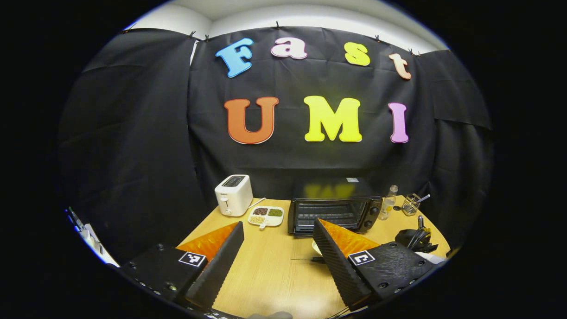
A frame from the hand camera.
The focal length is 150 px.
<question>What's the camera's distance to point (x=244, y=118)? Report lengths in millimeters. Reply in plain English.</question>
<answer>From where the picture was taken, point (x=244, y=118) is about 768 mm away.</answer>
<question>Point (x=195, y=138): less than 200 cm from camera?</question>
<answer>Yes.</answer>
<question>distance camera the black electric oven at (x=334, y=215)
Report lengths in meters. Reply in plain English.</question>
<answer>The z-distance from the camera to the black electric oven at (x=334, y=215) is 0.538 m.</answer>
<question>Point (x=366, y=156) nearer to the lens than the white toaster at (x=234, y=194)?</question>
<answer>No.</answer>
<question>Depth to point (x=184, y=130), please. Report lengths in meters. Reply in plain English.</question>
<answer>Seen from the camera, point (x=184, y=130) lies at a depth of 0.677 m.</answer>
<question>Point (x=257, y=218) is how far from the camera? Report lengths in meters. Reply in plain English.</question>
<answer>The distance from the camera to point (x=257, y=218) is 0.582 m.</answer>
